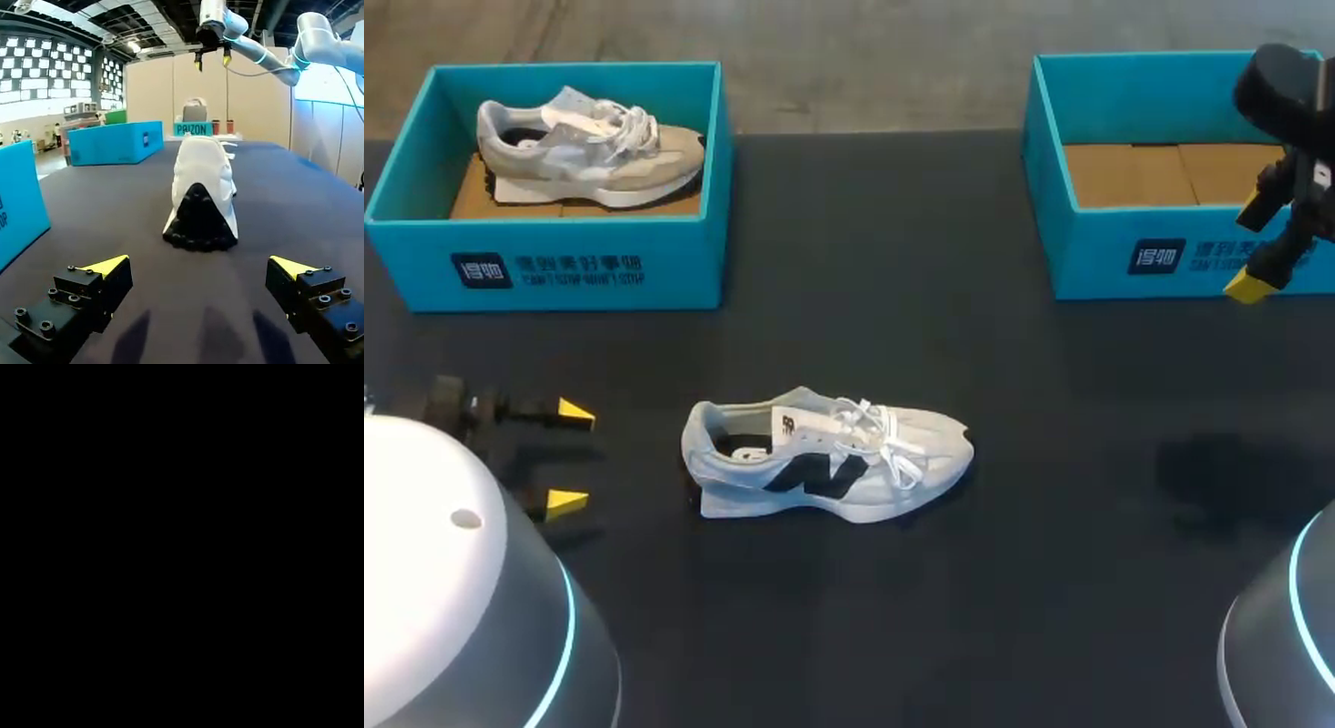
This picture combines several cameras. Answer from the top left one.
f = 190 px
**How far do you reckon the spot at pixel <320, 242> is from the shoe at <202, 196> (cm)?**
17.0

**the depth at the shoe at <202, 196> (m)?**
0.185

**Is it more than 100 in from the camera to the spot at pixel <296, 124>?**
nope

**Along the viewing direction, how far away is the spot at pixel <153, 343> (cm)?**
10.3

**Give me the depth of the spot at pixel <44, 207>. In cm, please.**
25.1

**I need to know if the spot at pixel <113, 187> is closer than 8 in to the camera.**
nope

